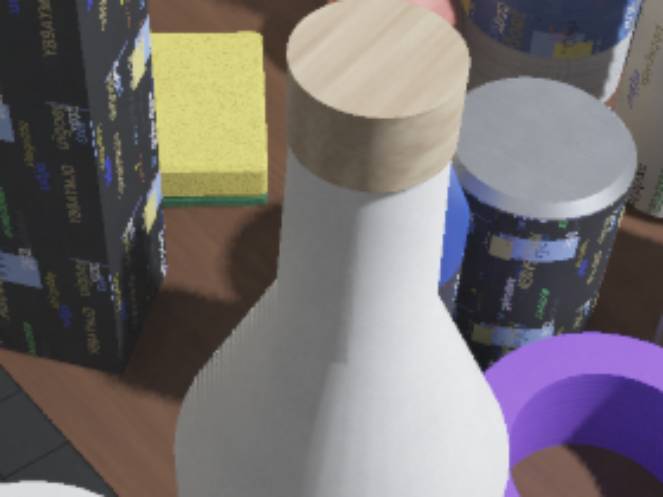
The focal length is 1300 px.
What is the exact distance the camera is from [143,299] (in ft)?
1.76

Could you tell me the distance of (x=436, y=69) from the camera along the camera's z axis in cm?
20.8

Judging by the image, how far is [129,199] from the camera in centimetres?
48.4

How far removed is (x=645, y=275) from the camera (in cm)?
57.7

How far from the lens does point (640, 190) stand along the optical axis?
23.10 inches
